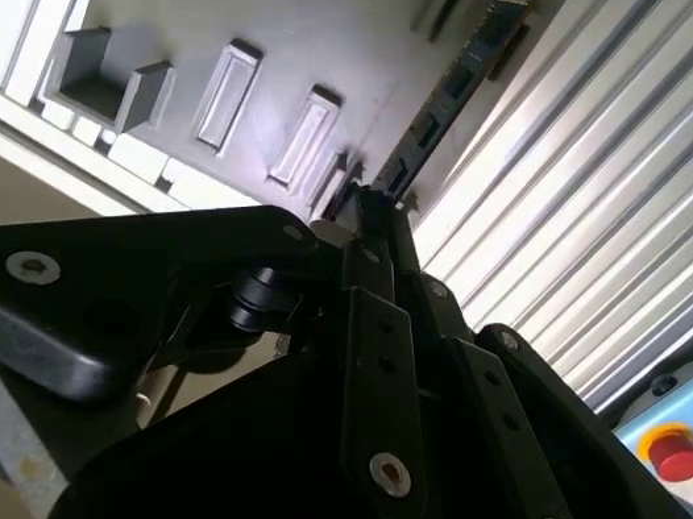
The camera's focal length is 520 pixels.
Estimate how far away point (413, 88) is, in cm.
27.5
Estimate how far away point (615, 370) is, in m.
0.365
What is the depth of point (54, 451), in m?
0.061
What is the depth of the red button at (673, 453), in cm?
29.9
